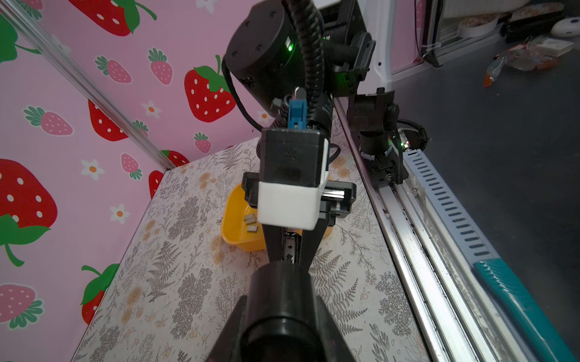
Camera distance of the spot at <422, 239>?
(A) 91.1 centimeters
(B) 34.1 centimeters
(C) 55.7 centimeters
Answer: B
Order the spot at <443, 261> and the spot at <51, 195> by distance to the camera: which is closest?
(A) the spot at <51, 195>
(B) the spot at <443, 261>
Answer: B
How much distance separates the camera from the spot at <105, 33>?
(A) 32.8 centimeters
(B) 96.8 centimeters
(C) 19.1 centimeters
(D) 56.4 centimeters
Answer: D
